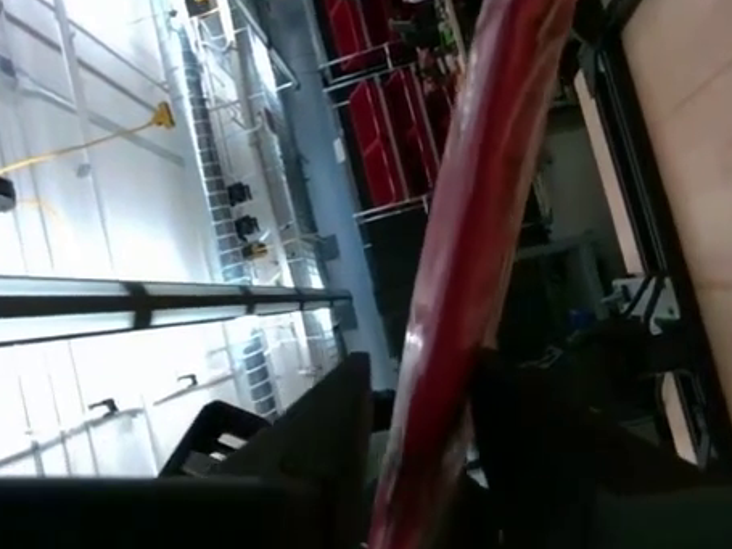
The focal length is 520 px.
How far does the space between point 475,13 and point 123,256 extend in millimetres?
2582

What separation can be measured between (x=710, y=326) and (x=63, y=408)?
2980 mm

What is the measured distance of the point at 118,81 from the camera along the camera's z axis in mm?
3770

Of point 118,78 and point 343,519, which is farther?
point 118,78

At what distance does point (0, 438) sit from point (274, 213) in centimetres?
292.9

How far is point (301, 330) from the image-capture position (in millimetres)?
4765

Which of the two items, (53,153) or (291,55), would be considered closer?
(53,153)

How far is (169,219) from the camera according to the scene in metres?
3.93

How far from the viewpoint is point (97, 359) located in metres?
2.99

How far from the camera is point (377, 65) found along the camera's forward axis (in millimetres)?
4687

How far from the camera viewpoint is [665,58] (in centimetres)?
50.2

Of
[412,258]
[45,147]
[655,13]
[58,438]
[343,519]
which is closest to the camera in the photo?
[343,519]

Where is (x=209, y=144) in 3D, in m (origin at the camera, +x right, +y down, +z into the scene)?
(-1.352, -1.127, 4.514)

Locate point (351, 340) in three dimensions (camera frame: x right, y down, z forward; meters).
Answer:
(-0.138, 0.631, 4.956)

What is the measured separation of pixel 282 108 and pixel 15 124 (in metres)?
2.65

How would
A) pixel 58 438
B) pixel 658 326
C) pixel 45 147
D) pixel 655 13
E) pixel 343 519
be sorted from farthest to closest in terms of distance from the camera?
pixel 45 147 → pixel 58 438 → pixel 658 326 → pixel 655 13 → pixel 343 519

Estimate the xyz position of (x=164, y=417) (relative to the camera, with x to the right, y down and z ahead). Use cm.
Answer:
(-132.2, 94.2, 338.9)

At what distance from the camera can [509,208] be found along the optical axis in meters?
0.09

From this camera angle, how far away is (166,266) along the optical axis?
12.163 ft

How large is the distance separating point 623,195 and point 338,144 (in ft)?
14.46

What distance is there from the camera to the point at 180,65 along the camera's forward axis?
4.38 m

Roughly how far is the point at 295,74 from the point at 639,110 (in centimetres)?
484.7
